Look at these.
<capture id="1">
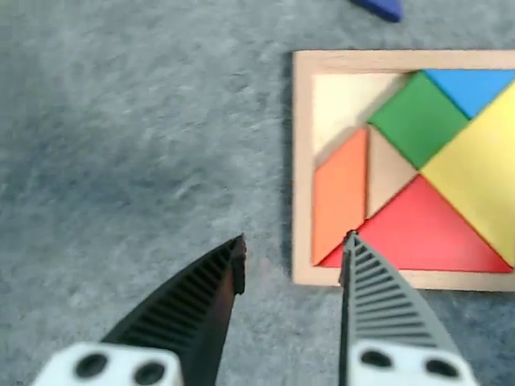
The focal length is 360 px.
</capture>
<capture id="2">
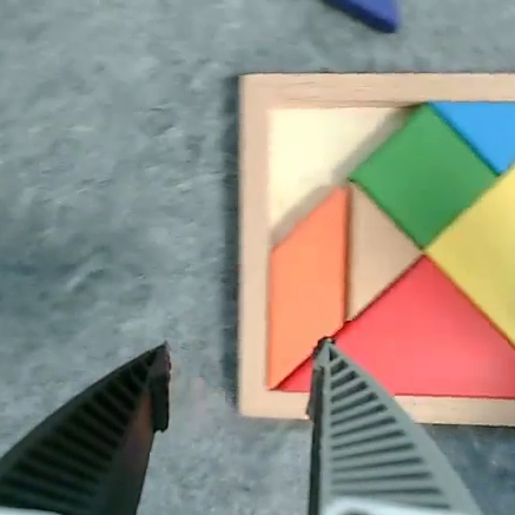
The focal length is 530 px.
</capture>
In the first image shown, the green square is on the right.
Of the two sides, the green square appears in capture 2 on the right.
